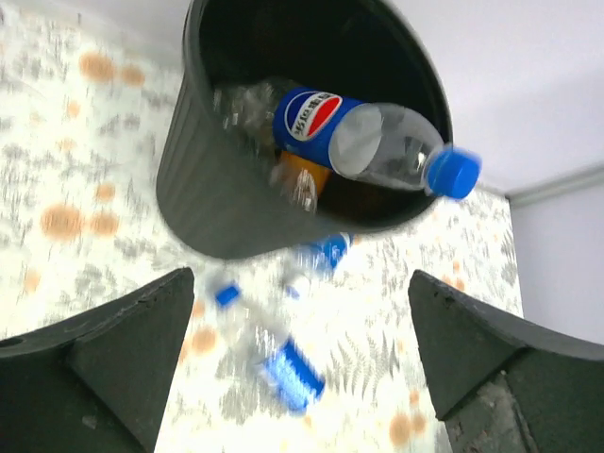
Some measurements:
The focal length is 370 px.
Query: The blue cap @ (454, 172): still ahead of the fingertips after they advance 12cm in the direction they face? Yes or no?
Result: no
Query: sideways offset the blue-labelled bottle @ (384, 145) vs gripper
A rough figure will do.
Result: right 5cm
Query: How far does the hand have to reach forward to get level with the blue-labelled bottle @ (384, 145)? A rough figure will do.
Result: approx. 11cm
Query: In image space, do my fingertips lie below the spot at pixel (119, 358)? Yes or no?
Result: no
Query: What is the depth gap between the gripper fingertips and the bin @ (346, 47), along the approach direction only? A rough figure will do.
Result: approx. 30cm
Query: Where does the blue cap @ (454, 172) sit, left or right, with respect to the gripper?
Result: right
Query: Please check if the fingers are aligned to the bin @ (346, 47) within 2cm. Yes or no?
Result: no
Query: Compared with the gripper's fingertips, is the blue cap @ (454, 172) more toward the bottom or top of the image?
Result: top
